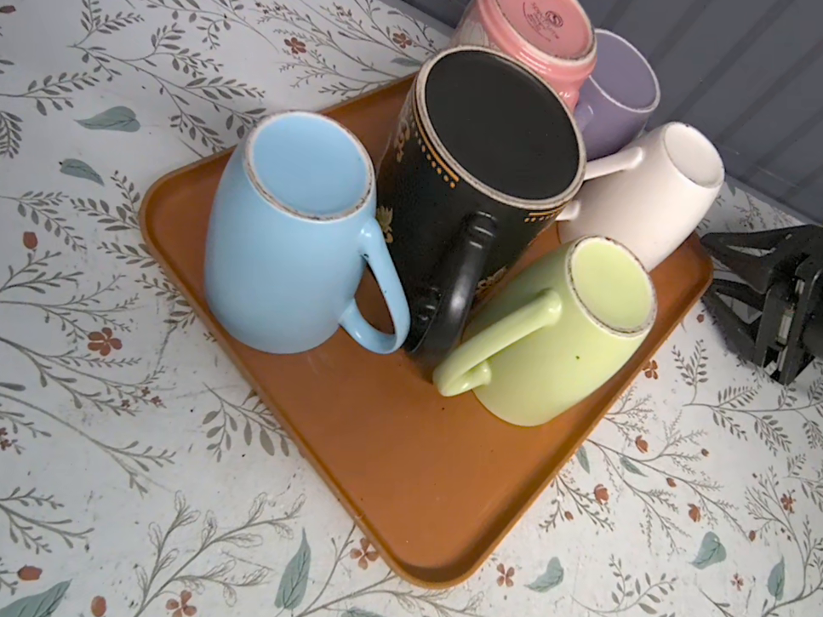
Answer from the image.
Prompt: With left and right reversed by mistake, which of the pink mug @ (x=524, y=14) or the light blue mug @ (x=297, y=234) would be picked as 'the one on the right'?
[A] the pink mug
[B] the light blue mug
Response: B

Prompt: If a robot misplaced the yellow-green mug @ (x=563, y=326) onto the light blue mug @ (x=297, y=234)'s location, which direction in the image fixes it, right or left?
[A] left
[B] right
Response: B

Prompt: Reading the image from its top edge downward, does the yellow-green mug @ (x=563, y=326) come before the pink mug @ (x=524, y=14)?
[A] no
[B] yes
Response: A

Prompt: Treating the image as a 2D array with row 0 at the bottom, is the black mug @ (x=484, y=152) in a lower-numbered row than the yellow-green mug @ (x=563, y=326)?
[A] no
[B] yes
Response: A

